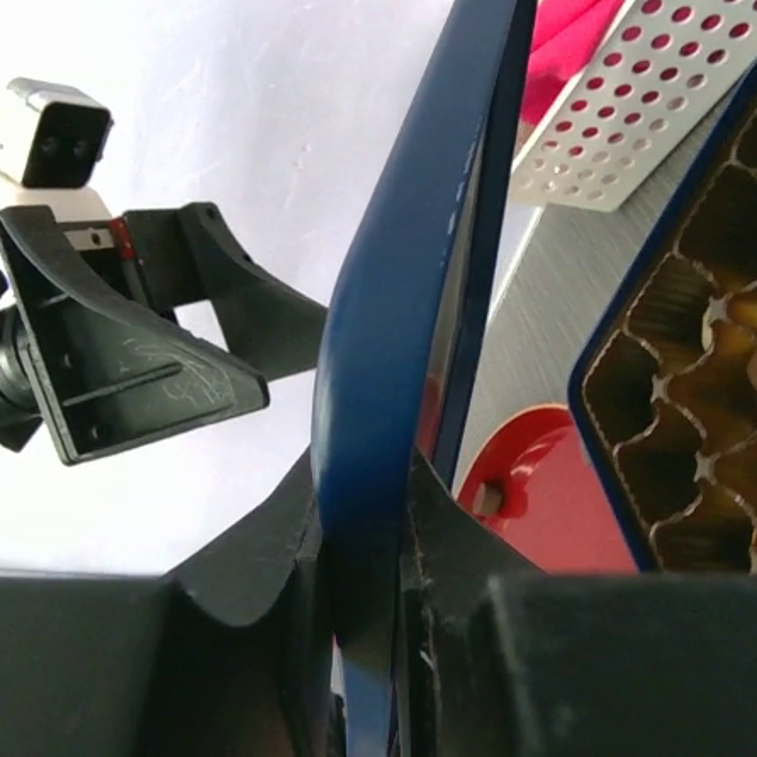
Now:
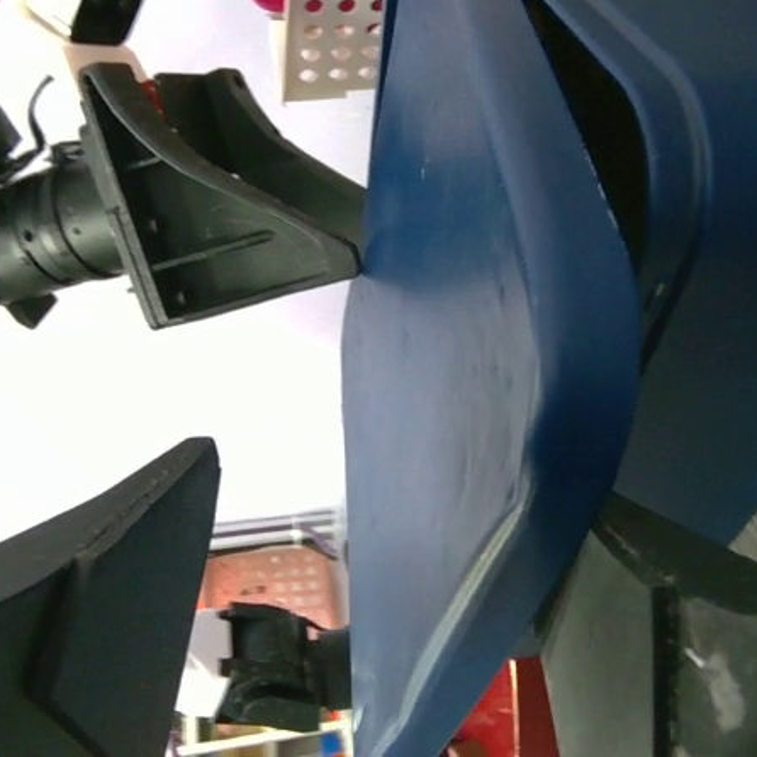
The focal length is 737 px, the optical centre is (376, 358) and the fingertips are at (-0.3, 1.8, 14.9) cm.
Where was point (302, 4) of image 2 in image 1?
[555, 124]
